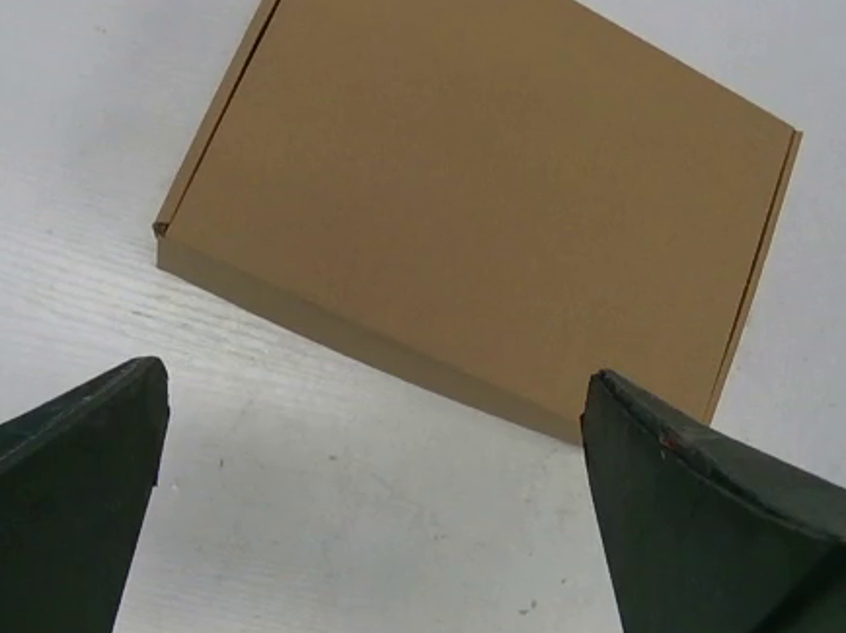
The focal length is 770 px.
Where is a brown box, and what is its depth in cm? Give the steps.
Location: (447, 176)
Edges: (234, 60), (747, 307)
Size in pixels = sqrt((747 - 234)^2 + (307 - 60)^2) = 569 px
Physical size ≈ 26.1 cm
Distance from the camera = focal length * physical size / size in pixels = 770 * 26.1 / 569 = 35.3 cm
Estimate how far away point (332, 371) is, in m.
0.374
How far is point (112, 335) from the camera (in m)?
0.350
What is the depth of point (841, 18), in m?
0.479
